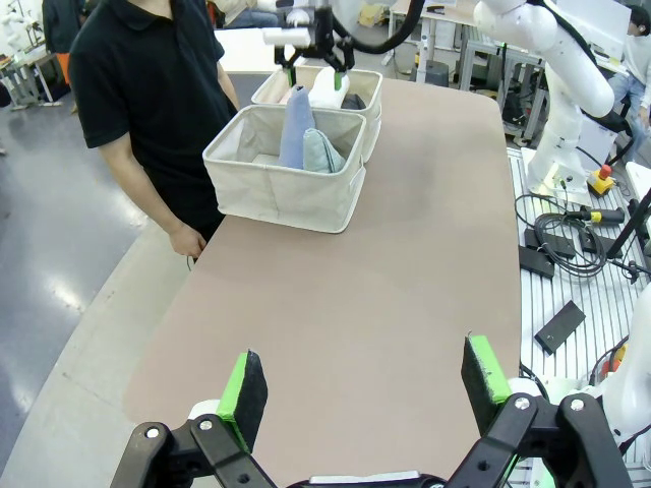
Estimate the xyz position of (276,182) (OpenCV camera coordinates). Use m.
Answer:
(-0.084, -0.118, 0.646)

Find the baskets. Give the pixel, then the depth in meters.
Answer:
(280, 188), 0.655 meters

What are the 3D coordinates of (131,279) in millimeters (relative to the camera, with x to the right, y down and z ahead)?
(-992, 158, 1735)

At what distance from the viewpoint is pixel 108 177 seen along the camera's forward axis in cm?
231.2

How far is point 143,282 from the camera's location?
67.75 inches

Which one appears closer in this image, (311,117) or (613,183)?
(311,117)

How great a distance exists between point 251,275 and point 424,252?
1.048 feet

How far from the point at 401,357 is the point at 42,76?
4613mm

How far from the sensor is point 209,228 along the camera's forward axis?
3.277 ft

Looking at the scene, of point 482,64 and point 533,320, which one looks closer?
point 533,320

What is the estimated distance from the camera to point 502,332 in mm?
557

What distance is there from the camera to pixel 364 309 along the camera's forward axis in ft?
1.965

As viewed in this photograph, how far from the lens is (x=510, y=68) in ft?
6.715

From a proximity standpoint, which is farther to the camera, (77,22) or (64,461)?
(77,22)

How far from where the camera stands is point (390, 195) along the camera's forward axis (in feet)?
2.527

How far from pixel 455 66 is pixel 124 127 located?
9.189 feet

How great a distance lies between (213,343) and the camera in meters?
0.564

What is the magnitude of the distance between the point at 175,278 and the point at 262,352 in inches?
53.01
